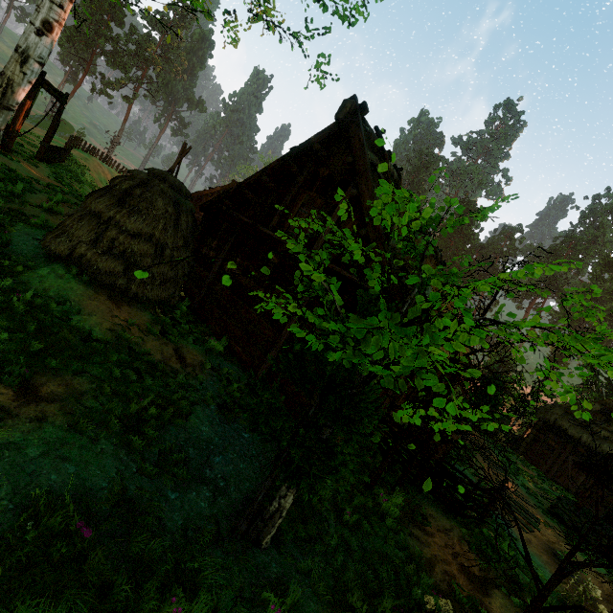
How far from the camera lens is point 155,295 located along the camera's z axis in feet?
25.6

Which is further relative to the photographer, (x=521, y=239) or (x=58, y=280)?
(x=521, y=239)

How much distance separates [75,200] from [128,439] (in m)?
12.1

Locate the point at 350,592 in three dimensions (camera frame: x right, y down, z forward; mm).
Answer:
(594, 3899, 4180)

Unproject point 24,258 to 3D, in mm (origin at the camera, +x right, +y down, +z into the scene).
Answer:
(-6291, -1079, 6836)

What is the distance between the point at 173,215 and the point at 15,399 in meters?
5.26

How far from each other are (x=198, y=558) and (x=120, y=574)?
0.88m

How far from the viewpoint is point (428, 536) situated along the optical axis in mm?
6070

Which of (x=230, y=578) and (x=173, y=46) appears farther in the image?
(x=173, y=46)

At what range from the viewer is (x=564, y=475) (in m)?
19.2

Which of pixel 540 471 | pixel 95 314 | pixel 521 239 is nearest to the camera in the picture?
pixel 95 314

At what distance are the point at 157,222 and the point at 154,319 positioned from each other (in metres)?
2.37

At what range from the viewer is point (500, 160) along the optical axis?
7356 centimetres

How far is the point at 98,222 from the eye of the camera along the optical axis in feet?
23.3

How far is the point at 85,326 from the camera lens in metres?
5.93

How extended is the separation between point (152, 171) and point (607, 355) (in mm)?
9376

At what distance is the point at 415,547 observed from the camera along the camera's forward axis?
5.57 metres

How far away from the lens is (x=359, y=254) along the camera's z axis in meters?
3.53

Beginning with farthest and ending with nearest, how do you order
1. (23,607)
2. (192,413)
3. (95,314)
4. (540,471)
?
(540,471) → (95,314) → (192,413) → (23,607)

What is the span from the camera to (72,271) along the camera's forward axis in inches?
263

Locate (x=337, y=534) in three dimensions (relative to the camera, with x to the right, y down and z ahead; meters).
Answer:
(0.50, 3.66, 4.91)

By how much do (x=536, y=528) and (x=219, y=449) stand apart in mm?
11272

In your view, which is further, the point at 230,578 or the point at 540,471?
the point at 540,471
